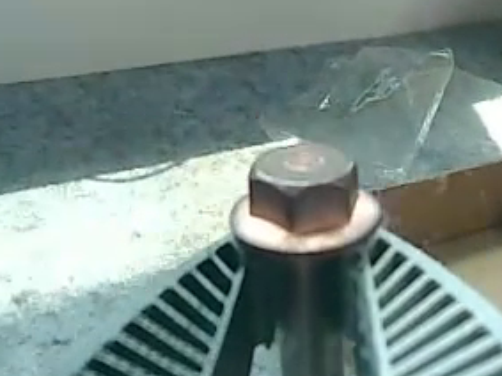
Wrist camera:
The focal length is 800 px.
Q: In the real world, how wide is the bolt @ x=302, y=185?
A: Approx. 1.5 centimetres.
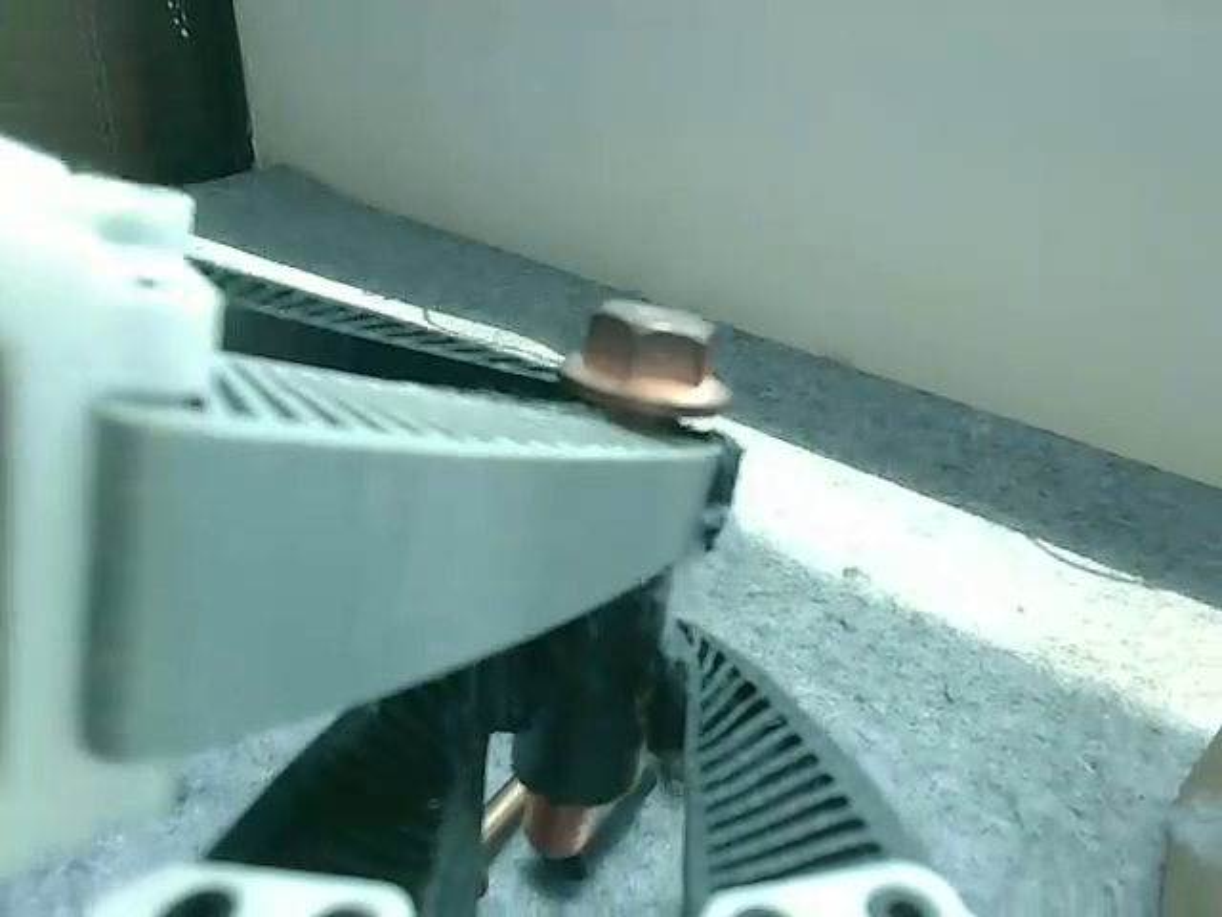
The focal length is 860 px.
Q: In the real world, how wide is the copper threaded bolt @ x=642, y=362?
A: Approx. 1.6 centimetres.
